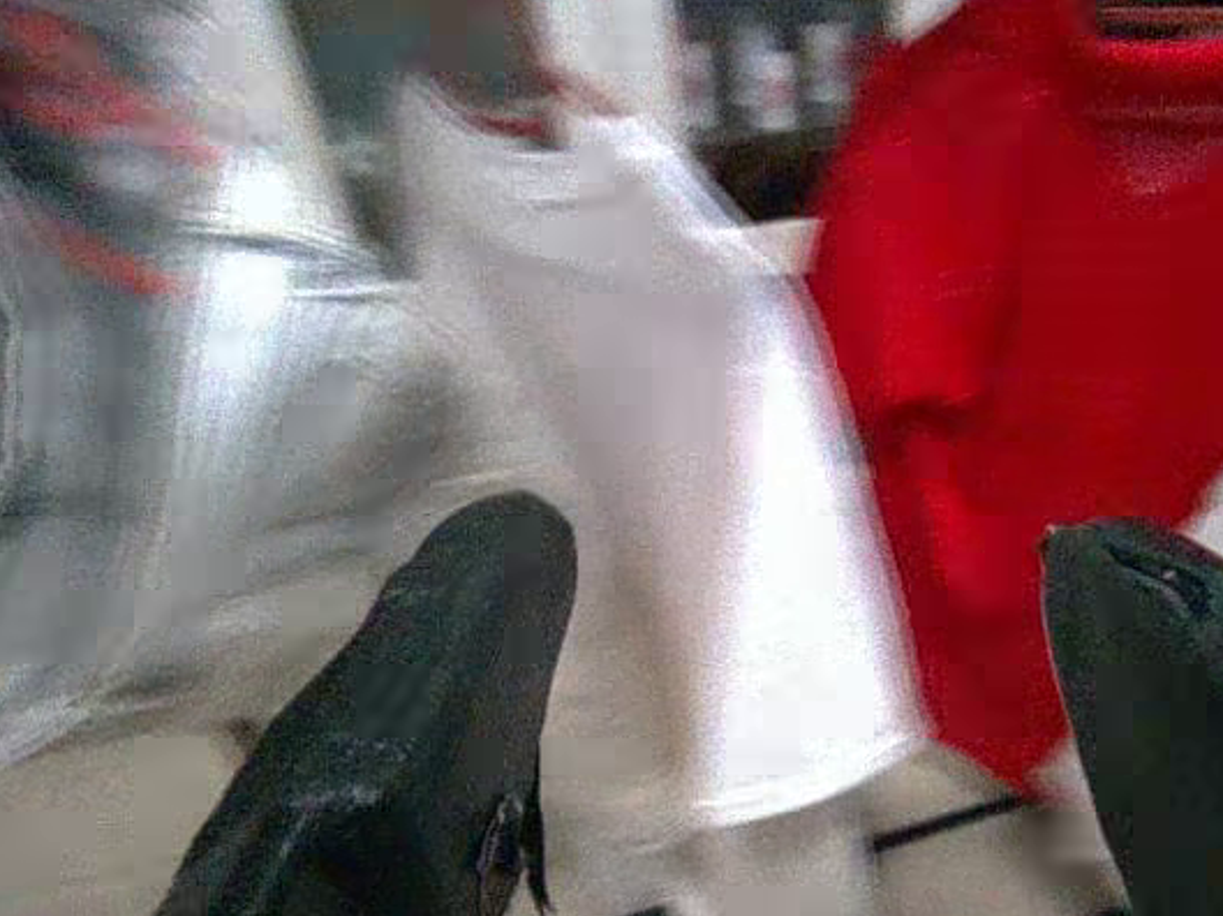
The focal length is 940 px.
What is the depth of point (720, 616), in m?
0.355
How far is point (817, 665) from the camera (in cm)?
37.0
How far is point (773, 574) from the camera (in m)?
0.351
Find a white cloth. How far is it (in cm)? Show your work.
Pixel: (722, 653)
Endpoints: (564, 152), (760, 817)
Size in pixels = sqrt((760 - 564)^2 + (817 - 152)^2) = 693 px
Physical size: about 27.1 cm
Depth = focal length * physical size / size in pixels = 940 * 27.1 / 693 = 36.8 cm
